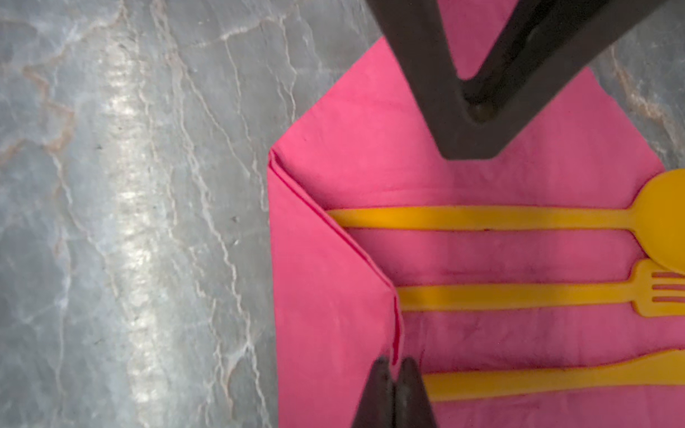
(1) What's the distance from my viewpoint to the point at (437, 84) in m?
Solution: 0.07 m
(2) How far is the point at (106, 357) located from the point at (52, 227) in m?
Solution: 0.04 m
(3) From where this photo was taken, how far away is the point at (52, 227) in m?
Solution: 0.13 m
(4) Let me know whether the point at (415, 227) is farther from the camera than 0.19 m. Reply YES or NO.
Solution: NO
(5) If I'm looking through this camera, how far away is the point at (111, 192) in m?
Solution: 0.13 m
